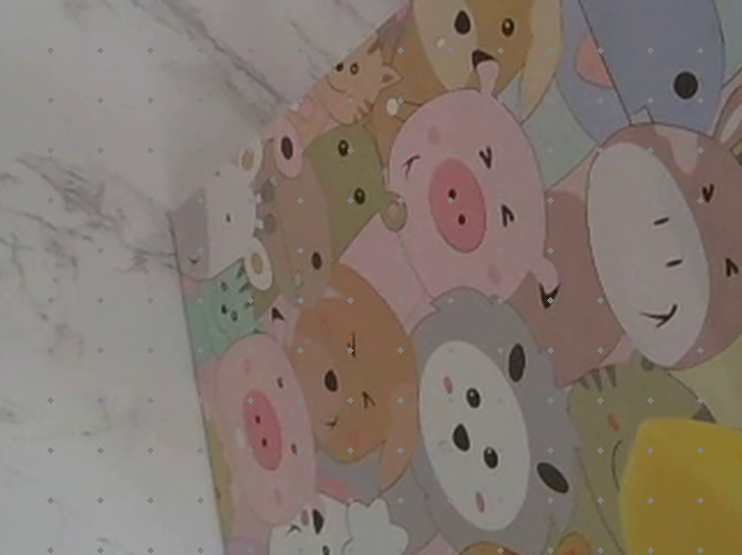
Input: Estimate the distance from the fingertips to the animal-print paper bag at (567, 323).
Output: 14.9 centimeters
